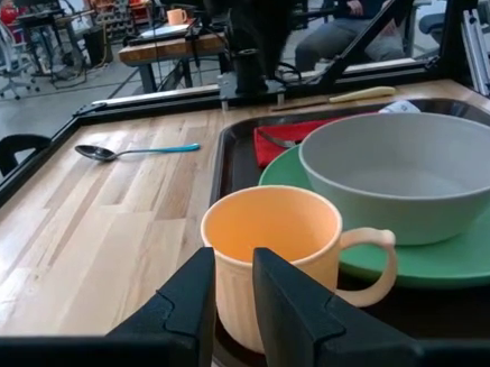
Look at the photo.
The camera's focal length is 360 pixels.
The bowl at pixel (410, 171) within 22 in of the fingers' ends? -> Yes.
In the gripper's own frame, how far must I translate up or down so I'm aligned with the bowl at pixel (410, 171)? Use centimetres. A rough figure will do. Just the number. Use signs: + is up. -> -4
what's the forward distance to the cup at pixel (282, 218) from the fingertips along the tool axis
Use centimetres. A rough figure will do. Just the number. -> 14
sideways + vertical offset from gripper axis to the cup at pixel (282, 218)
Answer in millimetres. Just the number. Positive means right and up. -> [+43, -41]
